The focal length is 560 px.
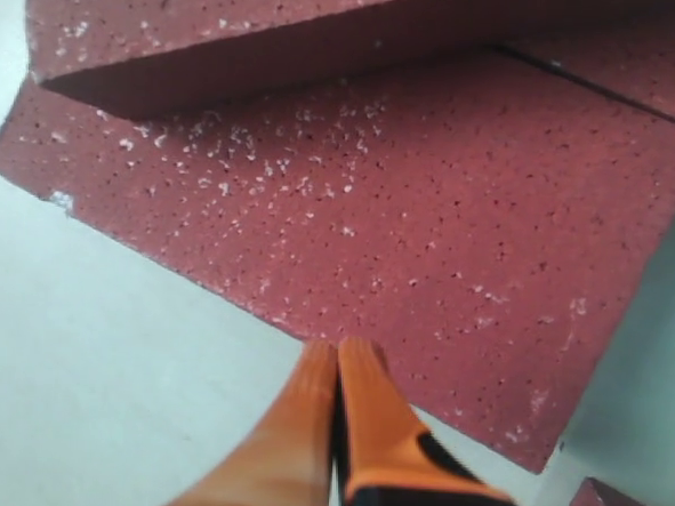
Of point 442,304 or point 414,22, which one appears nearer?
point 414,22

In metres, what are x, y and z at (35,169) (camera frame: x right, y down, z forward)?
(-0.116, -0.032, 0.219)

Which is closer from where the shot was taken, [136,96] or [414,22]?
[414,22]

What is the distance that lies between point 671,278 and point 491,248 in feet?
0.287

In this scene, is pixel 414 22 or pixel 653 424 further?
pixel 653 424

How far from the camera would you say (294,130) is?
199mm

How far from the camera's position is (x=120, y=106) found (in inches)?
7.60

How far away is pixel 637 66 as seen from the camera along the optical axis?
0.574 feet

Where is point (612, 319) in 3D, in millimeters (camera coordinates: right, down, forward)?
(86, 21, 177)

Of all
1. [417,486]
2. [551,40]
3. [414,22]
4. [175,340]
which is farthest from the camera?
[175,340]

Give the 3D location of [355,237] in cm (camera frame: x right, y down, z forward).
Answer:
(0.6, -0.6, 19.4)

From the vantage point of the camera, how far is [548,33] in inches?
7.09

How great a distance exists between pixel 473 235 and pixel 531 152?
0.033 metres

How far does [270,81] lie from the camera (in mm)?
188

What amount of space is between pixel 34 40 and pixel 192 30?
49 millimetres

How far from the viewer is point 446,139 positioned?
0.188 meters

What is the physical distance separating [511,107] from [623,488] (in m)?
0.155

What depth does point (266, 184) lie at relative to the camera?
0.201 m

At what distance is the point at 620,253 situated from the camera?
176 mm

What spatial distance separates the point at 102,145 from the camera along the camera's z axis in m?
0.214

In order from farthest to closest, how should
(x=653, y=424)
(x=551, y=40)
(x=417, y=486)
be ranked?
1. (x=653, y=424)
2. (x=551, y=40)
3. (x=417, y=486)

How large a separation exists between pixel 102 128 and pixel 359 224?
0.105 metres

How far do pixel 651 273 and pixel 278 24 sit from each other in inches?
6.74
